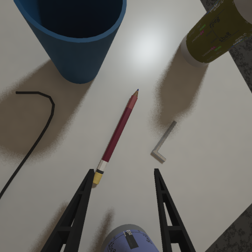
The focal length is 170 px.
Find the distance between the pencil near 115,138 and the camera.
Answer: Maybe 21.7cm.
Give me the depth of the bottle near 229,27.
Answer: About 18.5cm from the camera.
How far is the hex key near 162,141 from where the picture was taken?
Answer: Looks like 23.5cm.
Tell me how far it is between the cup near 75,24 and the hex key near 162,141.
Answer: My estimate is 17.5cm.
